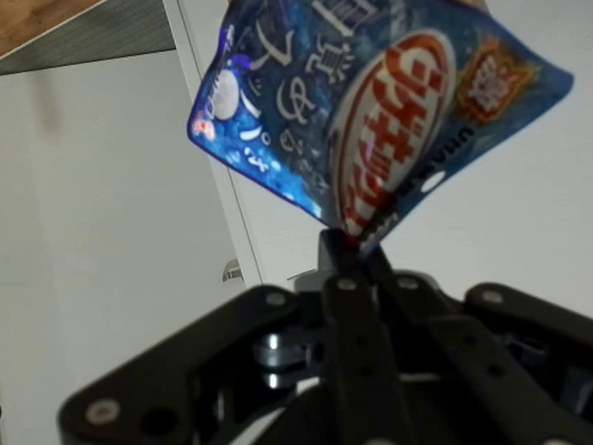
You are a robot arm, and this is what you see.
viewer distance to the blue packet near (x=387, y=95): 0.13 metres
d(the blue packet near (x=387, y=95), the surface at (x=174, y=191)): 1.85 metres
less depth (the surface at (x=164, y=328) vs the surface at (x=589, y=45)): The surface at (x=589, y=45)
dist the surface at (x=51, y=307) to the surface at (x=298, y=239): 1.00 metres
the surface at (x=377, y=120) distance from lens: 0.13 metres
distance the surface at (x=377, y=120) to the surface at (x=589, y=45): 1.23 metres
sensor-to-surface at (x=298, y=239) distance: 1.28 metres
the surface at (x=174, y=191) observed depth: 1.91 metres
